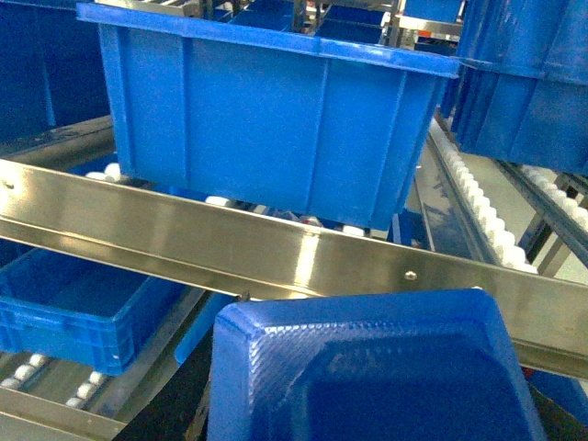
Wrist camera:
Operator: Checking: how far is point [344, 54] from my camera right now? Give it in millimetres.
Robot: 300 mm
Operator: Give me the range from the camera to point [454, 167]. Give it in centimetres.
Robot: 66.7 cm
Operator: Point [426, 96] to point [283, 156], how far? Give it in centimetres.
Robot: 13.9 cm
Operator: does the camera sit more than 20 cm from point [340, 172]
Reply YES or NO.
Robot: YES
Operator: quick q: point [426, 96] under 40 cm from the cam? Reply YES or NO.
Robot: YES
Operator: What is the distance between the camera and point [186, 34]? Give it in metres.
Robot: 0.318 m
